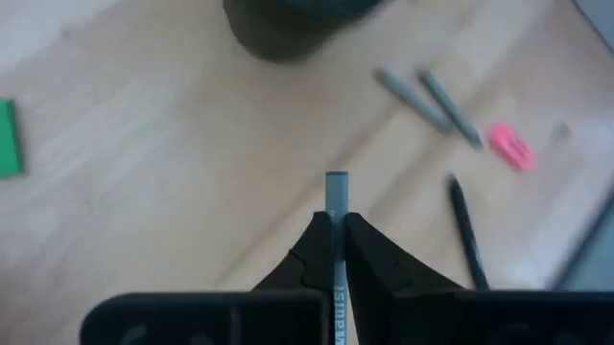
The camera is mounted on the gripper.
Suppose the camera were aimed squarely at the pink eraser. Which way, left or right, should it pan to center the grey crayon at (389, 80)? Left
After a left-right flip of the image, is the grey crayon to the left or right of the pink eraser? Right
